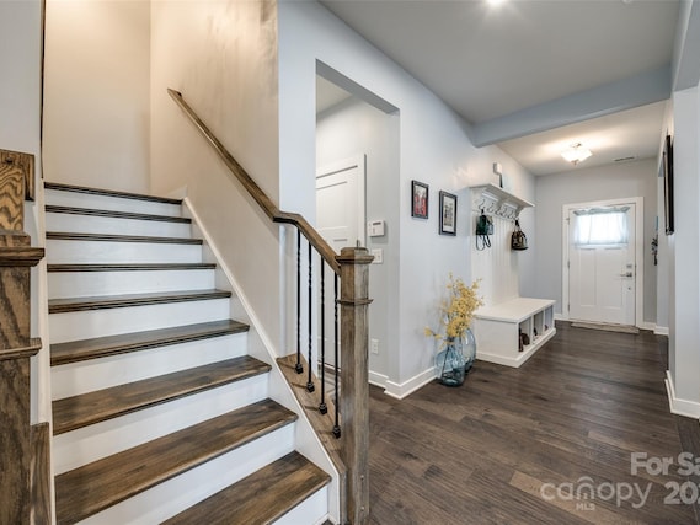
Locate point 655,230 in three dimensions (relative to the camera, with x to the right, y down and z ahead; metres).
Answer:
(4.54, -0.48, 4.61)

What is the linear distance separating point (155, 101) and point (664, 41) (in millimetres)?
4243

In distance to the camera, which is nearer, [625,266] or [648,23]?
[648,23]

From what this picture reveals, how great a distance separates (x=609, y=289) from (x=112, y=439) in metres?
6.27

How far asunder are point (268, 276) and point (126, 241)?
38.6 inches

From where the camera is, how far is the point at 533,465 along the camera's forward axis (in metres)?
1.66

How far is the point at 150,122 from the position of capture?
3395 millimetres

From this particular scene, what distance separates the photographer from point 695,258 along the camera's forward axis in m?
2.07

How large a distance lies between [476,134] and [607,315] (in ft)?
12.5

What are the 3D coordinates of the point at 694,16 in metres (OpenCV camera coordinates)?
(1.69, -1.20, 1.51)

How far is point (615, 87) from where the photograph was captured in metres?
2.63

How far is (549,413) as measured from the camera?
219 centimetres

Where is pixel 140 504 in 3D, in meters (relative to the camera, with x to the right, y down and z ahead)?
(-0.69, 0.81, 1.11)

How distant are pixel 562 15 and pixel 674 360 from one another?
2.50 metres

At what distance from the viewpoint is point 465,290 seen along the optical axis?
114 inches

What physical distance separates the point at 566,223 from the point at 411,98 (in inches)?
168

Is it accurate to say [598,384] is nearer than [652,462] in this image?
No

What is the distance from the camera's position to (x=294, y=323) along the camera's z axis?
69.1 inches

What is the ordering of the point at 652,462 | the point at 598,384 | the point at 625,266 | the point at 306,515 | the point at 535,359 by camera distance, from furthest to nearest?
the point at 625,266, the point at 535,359, the point at 598,384, the point at 652,462, the point at 306,515

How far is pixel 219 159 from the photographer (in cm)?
219

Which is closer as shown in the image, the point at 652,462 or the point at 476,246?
the point at 652,462

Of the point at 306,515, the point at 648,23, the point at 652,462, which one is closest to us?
the point at 306,515

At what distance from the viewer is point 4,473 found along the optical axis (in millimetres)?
616
